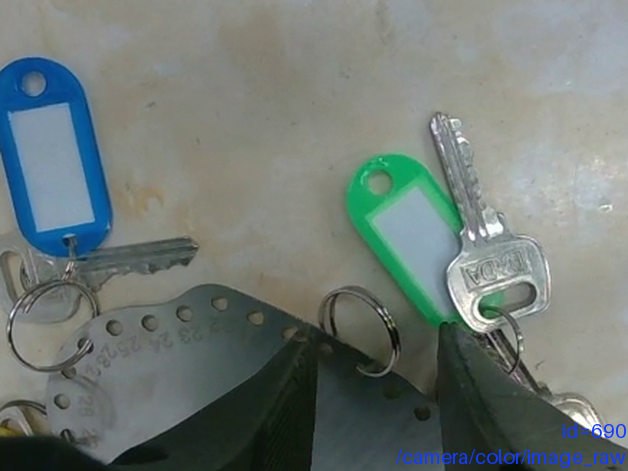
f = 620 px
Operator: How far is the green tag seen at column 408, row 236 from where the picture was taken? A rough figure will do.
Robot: From the look of it, the green tag seen at column 408, row 236 is 15 cm from the camera.
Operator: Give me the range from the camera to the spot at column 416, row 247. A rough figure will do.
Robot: The z-distance from the camera to the spot at column 416, row 247 is 15 cm.
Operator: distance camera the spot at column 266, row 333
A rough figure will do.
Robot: The z-distance from the camera to the spot at column 266, row 333 is 16 cm.
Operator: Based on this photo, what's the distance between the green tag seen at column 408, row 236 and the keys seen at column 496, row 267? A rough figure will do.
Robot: The vector from the green tag seen at column 408, row 236 to the keys seen at column 496, row 267 has a length of 2 cm.
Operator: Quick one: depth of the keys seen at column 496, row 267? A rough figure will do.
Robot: From where the picture was taken, the keys seen at column 496, row 267 are about 15 cm away.
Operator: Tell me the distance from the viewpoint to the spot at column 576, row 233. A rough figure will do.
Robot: The spot at column 576, row 233 is at a depth of 14 cm.
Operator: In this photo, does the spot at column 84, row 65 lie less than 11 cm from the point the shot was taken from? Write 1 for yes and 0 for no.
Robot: 0
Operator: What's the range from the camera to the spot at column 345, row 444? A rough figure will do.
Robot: The z-distance from the camera to the spot at column 345, row 444 is 16 cm.
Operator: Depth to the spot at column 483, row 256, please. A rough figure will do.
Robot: Along the camera's viewing axis, the spot at column 483, row 256 is 15 cm out.
